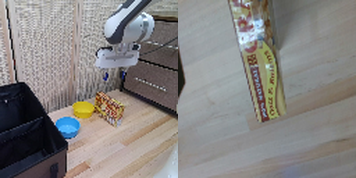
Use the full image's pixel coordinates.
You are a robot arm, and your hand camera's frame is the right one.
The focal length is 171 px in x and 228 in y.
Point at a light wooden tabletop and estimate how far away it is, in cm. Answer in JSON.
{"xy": [320, 63], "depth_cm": 31.6}
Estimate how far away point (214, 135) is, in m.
0.38
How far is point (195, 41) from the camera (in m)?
0.30
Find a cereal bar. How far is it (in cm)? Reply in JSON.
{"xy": [263, 66], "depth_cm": 17.8}
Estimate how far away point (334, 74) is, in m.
0.33
